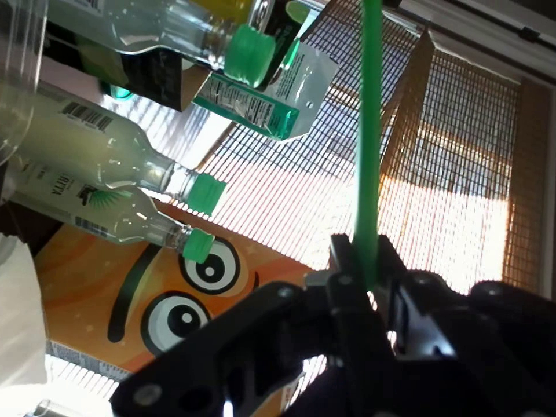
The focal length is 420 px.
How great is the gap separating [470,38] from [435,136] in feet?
2.23

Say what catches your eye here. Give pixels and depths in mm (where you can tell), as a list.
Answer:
- handle [370, 116]
- container [15, 110]: 213 mm

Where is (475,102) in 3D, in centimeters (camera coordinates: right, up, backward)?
(101.2, 54.1, -216.4)

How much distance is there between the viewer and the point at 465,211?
1.86 meters

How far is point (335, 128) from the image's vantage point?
1828mm

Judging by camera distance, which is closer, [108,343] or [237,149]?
[108,343]

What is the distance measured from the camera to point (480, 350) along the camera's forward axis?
0.290ft

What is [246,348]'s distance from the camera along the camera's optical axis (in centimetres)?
9.9

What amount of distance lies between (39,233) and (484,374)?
432 millimetres

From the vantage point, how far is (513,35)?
7.422 feet

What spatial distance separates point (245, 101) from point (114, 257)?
0.915ft

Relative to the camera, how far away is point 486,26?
223.3cm

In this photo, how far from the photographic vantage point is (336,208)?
66.06 inches

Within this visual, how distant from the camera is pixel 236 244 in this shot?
51.5 centimetres

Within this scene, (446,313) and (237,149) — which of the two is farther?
(237,149)

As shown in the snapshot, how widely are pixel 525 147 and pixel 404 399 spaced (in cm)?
237.0

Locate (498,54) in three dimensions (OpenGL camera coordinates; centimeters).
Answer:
(118.5, 83.1, -227.5)

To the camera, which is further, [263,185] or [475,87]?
[475,87]
